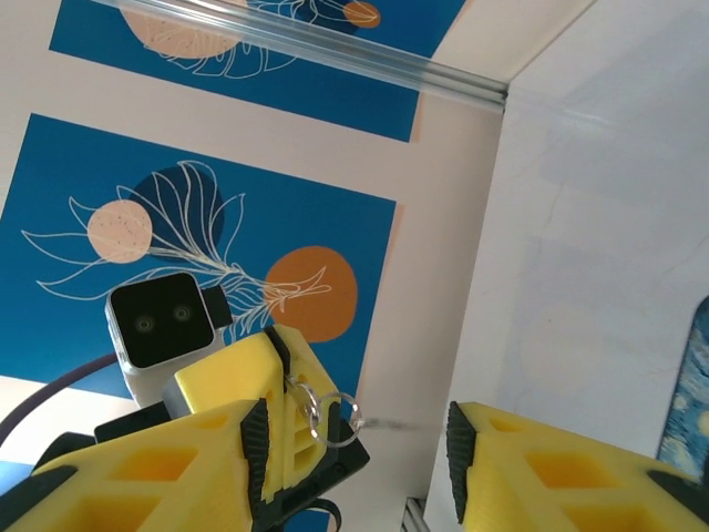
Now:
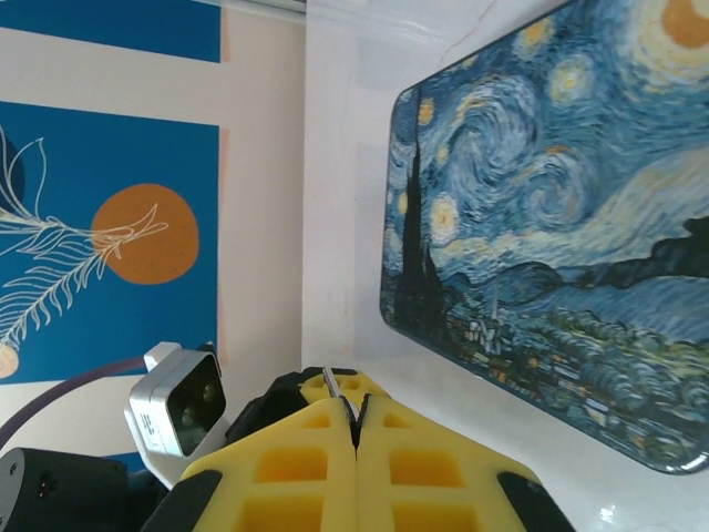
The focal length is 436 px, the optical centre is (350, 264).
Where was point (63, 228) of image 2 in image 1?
[242, 276]
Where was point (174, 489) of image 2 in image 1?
on the gripper
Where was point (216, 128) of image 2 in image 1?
[393, 203]
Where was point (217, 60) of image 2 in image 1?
[407, 140]
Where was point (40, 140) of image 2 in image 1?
[242, 195]
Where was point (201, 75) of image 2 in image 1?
[389, 153]
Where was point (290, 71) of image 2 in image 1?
[474, 157]
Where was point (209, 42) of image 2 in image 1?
[403, 123]
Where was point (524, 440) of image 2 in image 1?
out of view
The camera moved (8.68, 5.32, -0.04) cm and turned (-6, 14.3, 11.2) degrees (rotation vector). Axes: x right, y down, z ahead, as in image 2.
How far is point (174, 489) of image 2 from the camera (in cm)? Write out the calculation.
Match in image 1: it moves with the camera, so can't triangulate
Depth by eye: about 6.1 cm
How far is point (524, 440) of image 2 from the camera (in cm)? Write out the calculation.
Match in image 1: out of view, so can't triangulate
Depth by eye: about 24.7 cm
